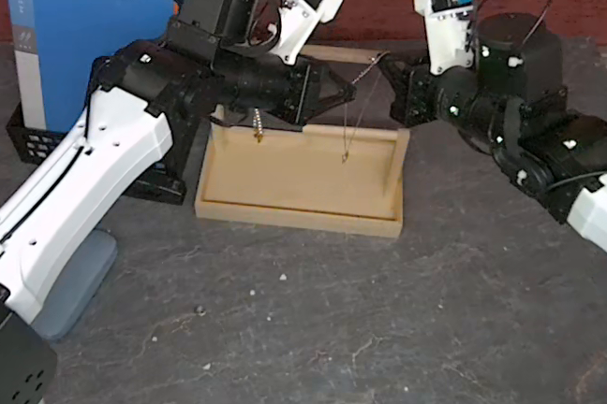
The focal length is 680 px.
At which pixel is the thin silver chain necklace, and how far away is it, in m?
(347, 134), 0.934 m
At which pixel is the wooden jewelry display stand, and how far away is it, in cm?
(347, 180), 104.5 cm
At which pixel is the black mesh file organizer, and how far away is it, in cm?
(162, 182), 102.5 cm
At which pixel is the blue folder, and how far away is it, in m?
(57, 16), 0.901 m
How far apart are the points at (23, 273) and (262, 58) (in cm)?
30.4
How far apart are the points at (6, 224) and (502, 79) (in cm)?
40.8
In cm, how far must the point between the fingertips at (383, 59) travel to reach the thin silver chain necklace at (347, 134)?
19.3
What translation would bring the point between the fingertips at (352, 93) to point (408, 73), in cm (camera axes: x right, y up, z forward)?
4.5, 1.7, -8.2
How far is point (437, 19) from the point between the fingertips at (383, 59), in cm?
11.0
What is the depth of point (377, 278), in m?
0.957
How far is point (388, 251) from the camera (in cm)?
98.2
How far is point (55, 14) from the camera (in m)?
0.902
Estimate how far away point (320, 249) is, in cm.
98.5
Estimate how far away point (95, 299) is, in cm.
92.4
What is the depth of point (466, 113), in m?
0.633
